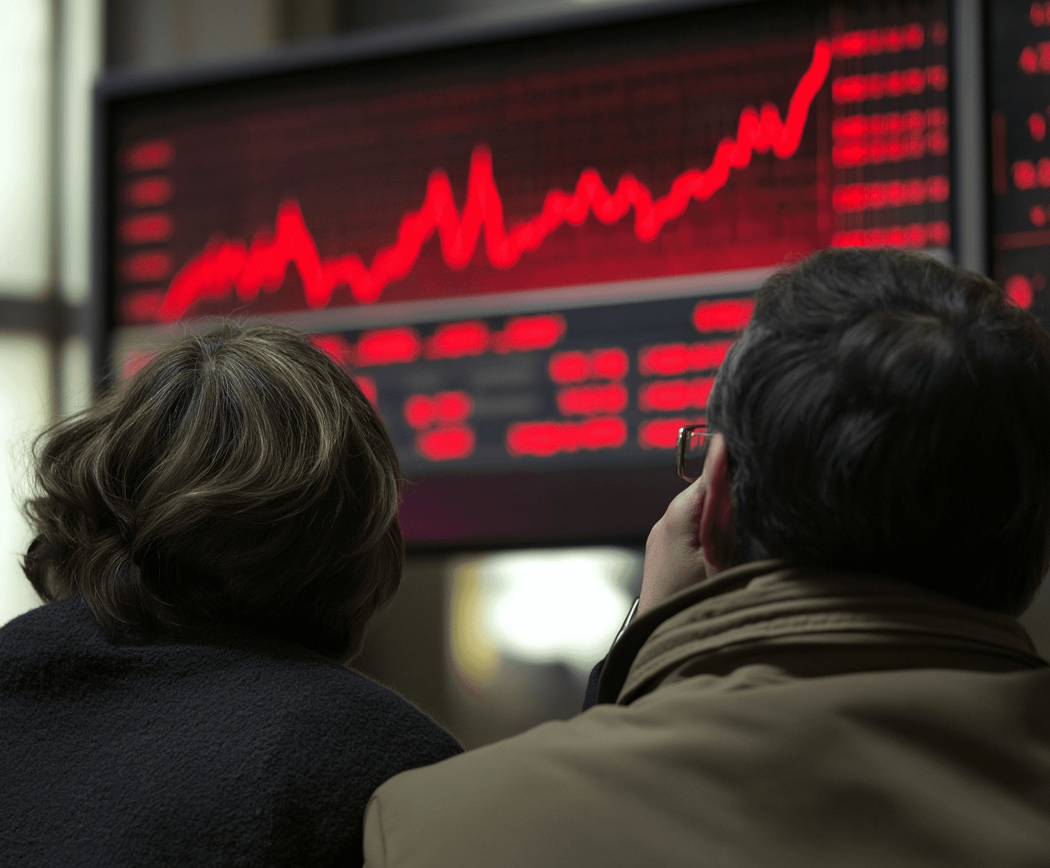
Please report the distance between the lens and the tan jacket collar.
A: 86.9 centimeters B: 59.4 centimeters
-> A
Please report the distance between the lens and the spot at column 872, row 492.
A: 24.1 centimeters B: 87.2 centimeters C: 12.7 centimeters D: 45.9 centimeters
-> B
Please report the distance between the lens and the spot at column 846, row 713.
A: 84.5 centimeters B: 367.4 centimeters C: 176.2 centimeters D: 40.5 centimeters
-> A
Please report the distance between the lens and the spot at column 789, row 510.
A: 193.9 centimeters B: 89.0 centimeters C: 422.4 centimeters
-> B
Please report the distance between the lens and the spot at column 896, row 384.
A: 54.2 centimeters B: 34.0 centimeters C: 86.4 centimeters D: 21.3 centimeters
-> C
How far does the spot at column 896, row 384 sit from the tan jacket collar at column 806, row 620?
A: 18.3 centimeters B: 12.8 centimeters C: 37.7 centimeters D: 26.3 centimeters
-> B
What's the length of the vector from the spot at column 846, row 713 to the spot at column 789, row 510?
A: 22.7 centimeters B: 5.3 centimeters C: 11.0 centimeters
-> C
